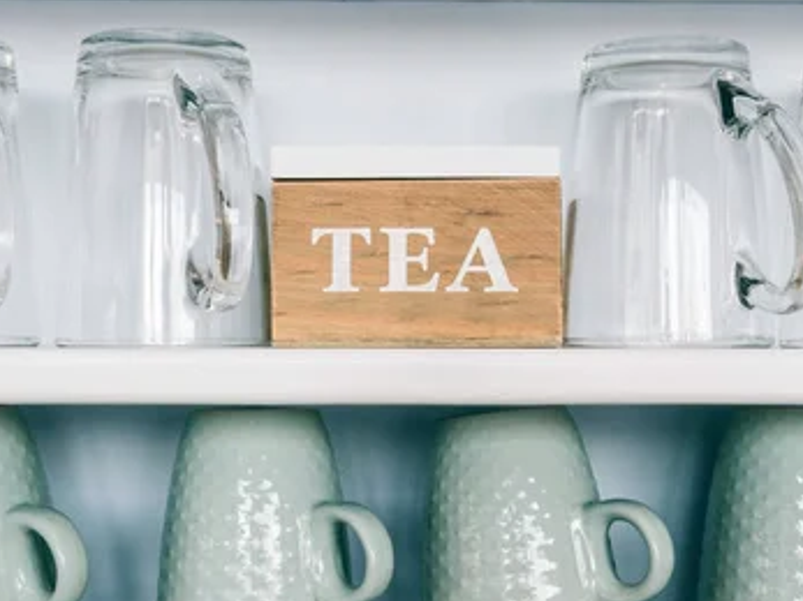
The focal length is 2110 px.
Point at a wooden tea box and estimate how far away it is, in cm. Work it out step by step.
Pixel: (415, 248)
Endpoints: (274, 248), (558, 246)
Size in the image = √((558 − 274)² + (248 − 246)²) = 284 px
True size ≈ 11.4 cm
Depth = focal length × true size / size in the image = 2110 × 11.4 / 284 = 84.7 cm
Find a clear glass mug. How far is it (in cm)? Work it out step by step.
Pixel: (165, 195)
Endpoints: (163, 31), (167, 343)
Size in the image = √((167 − 163)² + (343 − 31)²) = 312 px
True size ≈ 13.0 cm
Depth = focal length × true size / size in the image = 2110 × 13.0 / 312 = 87.9 cm
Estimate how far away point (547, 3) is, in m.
0.974
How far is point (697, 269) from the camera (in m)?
0.866
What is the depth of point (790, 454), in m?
0.866
